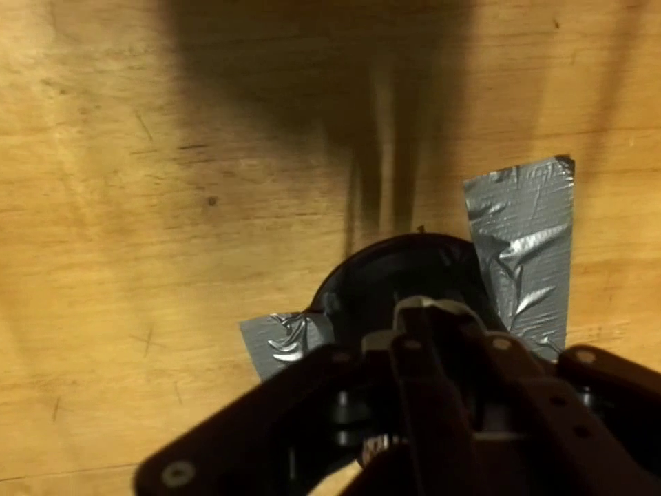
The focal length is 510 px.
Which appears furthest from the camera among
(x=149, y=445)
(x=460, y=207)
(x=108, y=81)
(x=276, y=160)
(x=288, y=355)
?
(x=149, y=445)

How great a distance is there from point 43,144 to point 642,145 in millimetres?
246

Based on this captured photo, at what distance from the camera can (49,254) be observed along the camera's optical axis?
0.22 metres

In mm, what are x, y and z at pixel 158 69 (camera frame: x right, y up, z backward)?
(-61, 64, -182)

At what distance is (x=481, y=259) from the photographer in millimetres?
235

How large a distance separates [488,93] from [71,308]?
0.671ft

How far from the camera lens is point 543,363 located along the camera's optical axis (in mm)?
128

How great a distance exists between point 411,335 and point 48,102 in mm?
153

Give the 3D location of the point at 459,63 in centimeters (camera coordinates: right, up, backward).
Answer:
(4.9, 7.0, -19.2)

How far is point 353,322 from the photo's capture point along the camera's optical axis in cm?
22.5

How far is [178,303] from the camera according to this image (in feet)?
0.78

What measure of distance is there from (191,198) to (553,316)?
0.623ft

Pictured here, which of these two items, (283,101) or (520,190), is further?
(520,190)

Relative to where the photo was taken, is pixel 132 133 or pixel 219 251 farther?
pixel 219 251

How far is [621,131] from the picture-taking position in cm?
21.5

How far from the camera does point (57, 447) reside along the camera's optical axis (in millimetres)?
281

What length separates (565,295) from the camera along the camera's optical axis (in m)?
0.26

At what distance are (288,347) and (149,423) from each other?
95 millimetres

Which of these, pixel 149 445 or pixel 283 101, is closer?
pixel 283 101

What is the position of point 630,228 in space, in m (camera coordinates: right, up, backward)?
(0.145, 0.010, -0.243)

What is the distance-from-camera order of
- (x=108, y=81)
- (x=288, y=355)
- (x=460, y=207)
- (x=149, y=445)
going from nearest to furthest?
(x=108, y=81) < (x=460, y=207) < (x=288, y=355) < (x=149, y=445)

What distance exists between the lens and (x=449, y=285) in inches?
8.81

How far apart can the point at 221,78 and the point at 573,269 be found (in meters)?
0.19
